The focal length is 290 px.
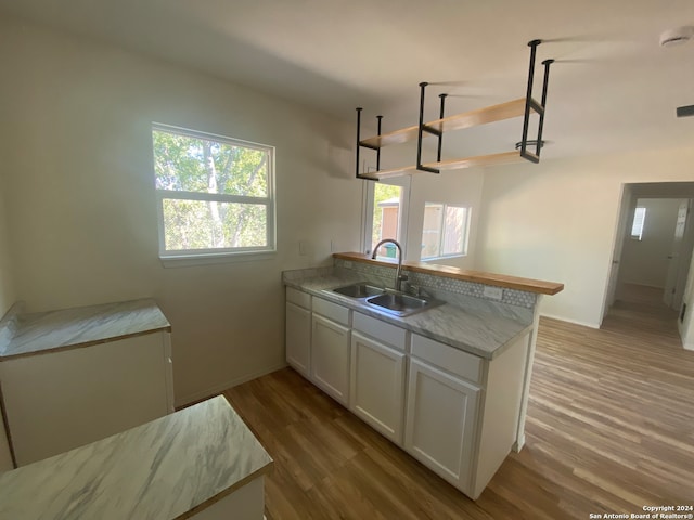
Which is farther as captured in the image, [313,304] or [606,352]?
[606,352]

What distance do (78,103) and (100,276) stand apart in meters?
1.04

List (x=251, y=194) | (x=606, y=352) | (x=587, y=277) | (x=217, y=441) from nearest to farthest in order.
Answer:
(x=217, y=441)
(x=251, y=194)
(x=606, y=352)
(x=587, y=277)

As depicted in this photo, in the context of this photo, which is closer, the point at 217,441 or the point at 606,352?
the point at 217,441

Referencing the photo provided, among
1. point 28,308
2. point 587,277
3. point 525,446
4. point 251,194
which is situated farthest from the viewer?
point 587,277

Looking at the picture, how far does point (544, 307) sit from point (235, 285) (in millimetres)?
4772

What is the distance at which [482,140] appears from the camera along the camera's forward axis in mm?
3555

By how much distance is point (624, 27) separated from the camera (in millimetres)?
1445

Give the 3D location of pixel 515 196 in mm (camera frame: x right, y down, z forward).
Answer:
(2847, -1071, 4953)

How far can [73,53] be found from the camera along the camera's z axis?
1694mm

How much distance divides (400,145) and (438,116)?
3.29 ft

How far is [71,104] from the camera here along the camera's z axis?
1.70m

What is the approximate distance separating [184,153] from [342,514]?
253 cm

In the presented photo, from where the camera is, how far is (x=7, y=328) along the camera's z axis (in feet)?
4.57

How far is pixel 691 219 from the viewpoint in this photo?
4918mm

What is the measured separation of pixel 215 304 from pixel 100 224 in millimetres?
937

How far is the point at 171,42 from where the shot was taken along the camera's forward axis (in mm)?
1750

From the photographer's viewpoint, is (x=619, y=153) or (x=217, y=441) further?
(x=619, y=153)

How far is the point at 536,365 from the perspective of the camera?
10.2 ft

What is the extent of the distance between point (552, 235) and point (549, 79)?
324 cm

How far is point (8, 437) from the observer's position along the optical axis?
1311 mm

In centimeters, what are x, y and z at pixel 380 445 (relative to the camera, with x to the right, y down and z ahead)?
(22, 126, 198)

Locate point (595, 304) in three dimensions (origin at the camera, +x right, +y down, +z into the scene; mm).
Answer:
(3589, 649, 4230)
